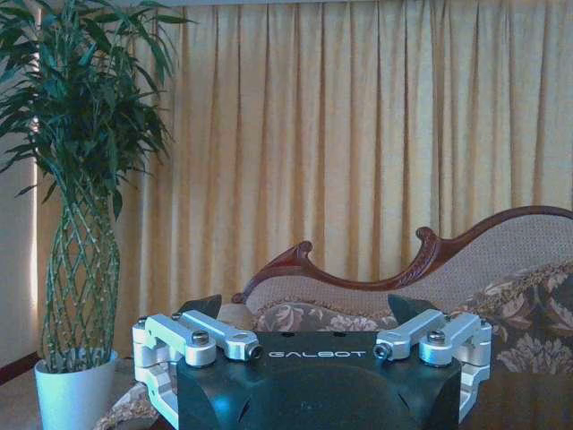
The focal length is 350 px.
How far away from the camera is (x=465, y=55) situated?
2.13m

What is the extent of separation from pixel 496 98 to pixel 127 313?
8.721ft

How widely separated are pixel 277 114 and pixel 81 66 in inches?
42.75

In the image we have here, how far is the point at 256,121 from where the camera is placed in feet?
7.25

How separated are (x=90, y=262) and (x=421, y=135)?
1934mm

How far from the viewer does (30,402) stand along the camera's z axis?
6.070 ft

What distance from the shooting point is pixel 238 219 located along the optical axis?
2227 millimetres

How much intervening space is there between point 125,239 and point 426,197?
1888 mm

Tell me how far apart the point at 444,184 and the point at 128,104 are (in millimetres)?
1780

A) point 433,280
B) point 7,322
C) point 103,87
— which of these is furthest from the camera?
point 7,322

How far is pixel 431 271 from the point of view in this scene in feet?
5.30

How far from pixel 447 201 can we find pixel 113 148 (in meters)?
1.83

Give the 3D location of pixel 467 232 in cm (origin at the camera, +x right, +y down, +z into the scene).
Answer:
(83.6, 6.0, 163.7)

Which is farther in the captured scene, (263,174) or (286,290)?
(263,174)

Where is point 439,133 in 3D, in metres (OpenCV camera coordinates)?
(0.911, -0.518, 2.123)

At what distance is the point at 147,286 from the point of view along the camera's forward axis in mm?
2226

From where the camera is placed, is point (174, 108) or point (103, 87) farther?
point (174, 108)

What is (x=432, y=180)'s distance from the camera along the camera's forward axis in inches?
82.34

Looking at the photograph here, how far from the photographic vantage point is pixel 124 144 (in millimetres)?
1638

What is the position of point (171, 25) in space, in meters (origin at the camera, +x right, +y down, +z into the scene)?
(-0.745, -1.235, 2.225)

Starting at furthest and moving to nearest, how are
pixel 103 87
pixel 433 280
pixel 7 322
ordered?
1. pixel 7 322
2. pixel 433 280
3. pixel 103 87

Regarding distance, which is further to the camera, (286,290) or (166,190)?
(166,190)

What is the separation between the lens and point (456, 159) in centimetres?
213.2
